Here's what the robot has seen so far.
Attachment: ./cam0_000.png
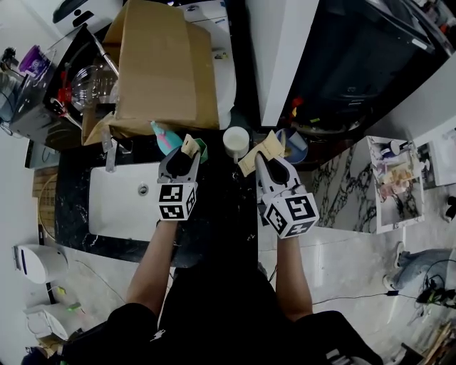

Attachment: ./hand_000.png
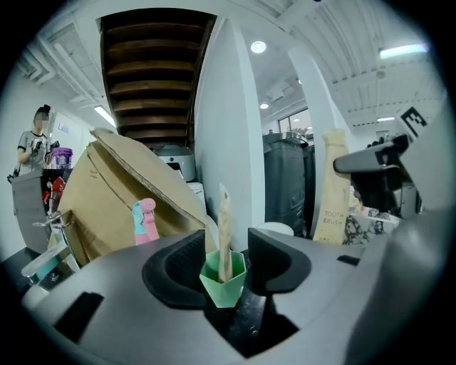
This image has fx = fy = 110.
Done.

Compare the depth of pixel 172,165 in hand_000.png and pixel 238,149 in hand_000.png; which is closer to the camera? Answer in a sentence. Between pixel 172,165 in hand_000.png and pixel 238,149 in hand_000.png, the one more in the foreground is pixel 238,149 in hand_000.png.
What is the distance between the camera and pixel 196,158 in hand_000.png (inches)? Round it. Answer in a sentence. Seen from the camera, pixel 196,158 in hand_000.png lies at a depth of 81 in.
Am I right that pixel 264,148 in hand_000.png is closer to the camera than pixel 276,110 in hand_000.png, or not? yes
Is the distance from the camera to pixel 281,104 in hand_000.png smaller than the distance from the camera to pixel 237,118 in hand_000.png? no
